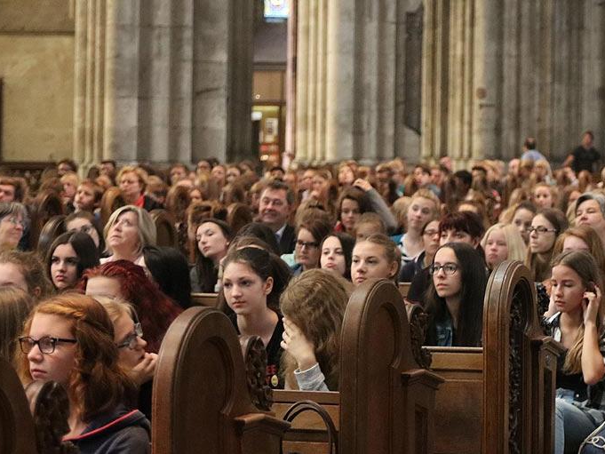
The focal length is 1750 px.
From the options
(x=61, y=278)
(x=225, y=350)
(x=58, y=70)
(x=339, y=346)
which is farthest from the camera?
(x=58, y=70)

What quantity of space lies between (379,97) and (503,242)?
2054 centimetres

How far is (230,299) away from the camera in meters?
8.56

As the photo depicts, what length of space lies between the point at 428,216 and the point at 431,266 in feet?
11.2

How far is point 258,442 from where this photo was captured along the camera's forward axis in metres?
5.77

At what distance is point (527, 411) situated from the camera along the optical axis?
806 cm

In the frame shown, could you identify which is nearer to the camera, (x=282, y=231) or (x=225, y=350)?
(x=225, y=350)

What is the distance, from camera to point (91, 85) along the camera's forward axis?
25519 millimetres

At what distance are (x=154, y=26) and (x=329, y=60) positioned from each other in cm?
690

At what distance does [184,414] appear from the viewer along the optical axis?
17.2 feet

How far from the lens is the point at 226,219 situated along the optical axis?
14.4 metres

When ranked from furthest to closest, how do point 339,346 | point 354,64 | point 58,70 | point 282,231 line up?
1. point 58,70
2. point 354,64
3. point 282,231
4. point 339,346

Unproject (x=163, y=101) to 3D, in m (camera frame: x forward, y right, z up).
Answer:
(25.14, -1.97, 1.79)

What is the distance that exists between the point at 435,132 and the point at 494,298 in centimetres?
3370

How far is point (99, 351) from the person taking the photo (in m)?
5.65

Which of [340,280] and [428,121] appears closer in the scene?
[340,280]

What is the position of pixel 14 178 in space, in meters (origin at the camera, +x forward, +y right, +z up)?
(16.19, -2.63, 0.45)

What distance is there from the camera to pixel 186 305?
10.4 metres

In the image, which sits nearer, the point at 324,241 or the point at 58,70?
the point at 324,241

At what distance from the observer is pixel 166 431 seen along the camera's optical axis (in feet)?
16.9

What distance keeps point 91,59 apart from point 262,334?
1748cm

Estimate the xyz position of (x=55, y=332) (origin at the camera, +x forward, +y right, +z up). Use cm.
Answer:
(564, -79, -34)

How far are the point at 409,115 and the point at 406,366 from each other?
33.3 m
